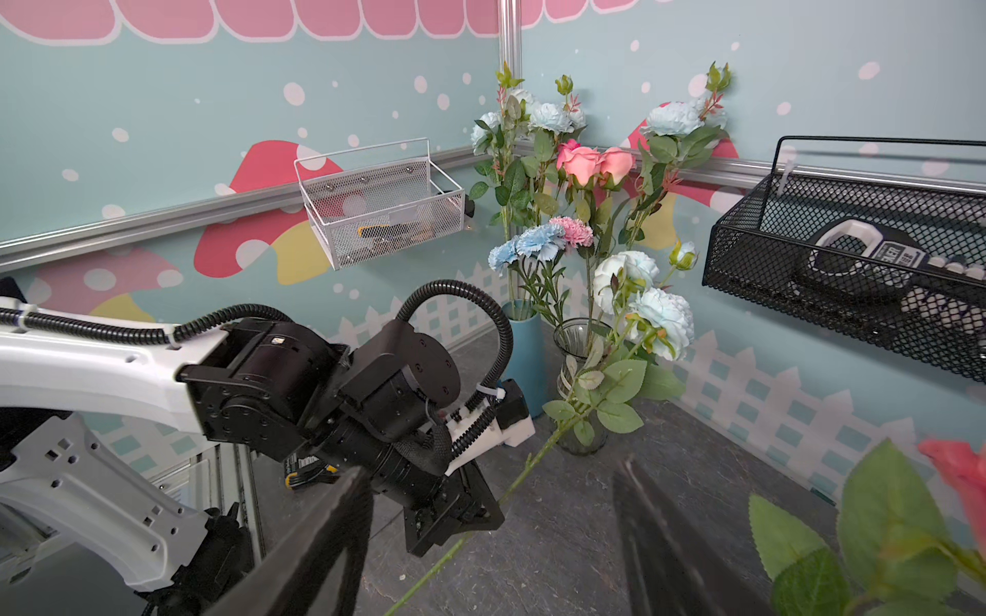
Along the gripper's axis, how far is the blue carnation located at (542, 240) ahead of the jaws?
15.6 inches.
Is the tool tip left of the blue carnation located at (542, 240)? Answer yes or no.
Yes.
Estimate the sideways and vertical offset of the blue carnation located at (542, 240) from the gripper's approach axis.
3.0 inches to the right, 2.3 inches down.
